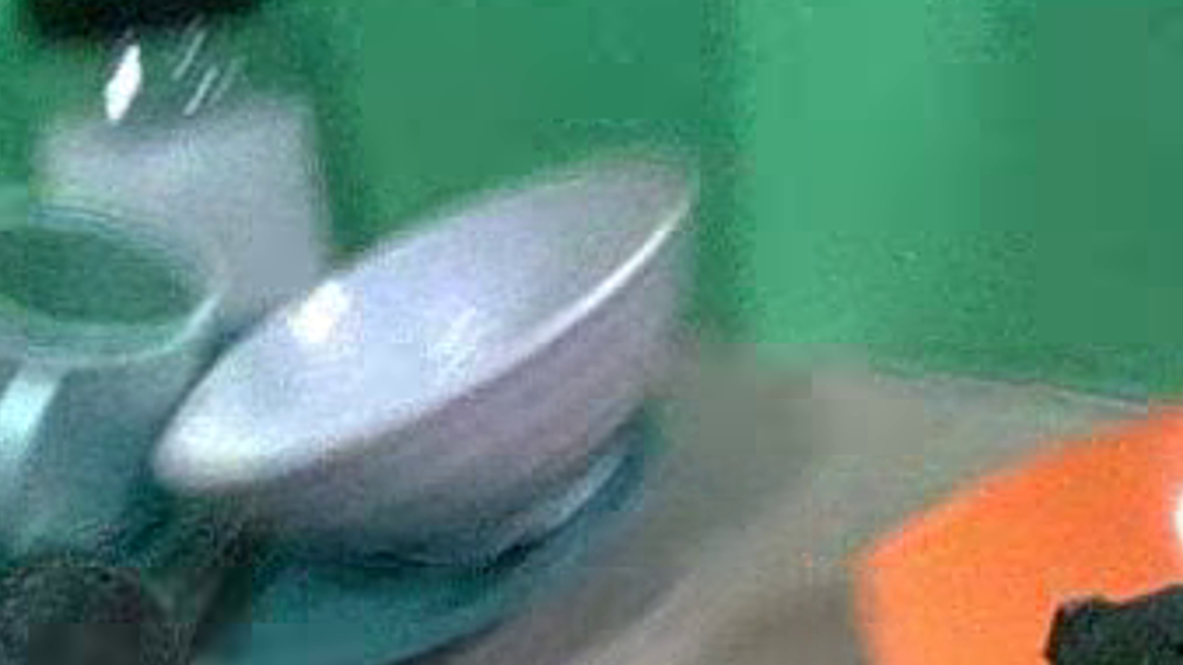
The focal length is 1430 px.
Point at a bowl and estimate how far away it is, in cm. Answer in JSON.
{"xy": [442, 397], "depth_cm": 31.1}
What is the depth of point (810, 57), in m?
0.453
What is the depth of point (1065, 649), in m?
0.098
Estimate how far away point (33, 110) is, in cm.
54.5
